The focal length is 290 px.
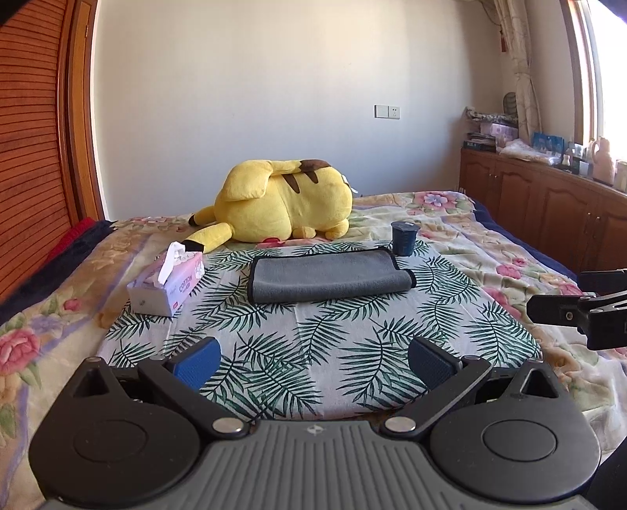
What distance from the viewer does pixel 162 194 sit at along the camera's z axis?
5.255 feet

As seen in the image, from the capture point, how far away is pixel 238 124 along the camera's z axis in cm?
149.8

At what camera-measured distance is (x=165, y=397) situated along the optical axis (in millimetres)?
70

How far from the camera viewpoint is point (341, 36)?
1322mm

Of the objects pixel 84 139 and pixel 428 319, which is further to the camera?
pixel 84 139

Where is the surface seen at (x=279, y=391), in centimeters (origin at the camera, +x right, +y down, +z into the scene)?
(-4.0, 13.1, 30.0)

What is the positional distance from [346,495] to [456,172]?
213.0 cm

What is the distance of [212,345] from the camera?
0.127 m

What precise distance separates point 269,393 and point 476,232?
821mm

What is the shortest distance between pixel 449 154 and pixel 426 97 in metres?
0.421

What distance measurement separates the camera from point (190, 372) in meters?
0.104

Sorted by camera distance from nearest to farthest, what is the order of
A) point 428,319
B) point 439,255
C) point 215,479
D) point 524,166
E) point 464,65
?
point 215,479 < point 428,319 < point 439,255 < point 524,166 < point 464,65

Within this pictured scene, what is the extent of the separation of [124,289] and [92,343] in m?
0.166

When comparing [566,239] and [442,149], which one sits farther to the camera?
[442,149]

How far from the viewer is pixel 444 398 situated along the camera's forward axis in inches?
2.73

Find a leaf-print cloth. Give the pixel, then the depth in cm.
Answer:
(306, 353), 36.1 cm

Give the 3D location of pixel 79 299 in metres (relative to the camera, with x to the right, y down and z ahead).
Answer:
(-0.488, 0.058, 0.454)

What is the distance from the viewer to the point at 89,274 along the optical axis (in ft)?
1.749
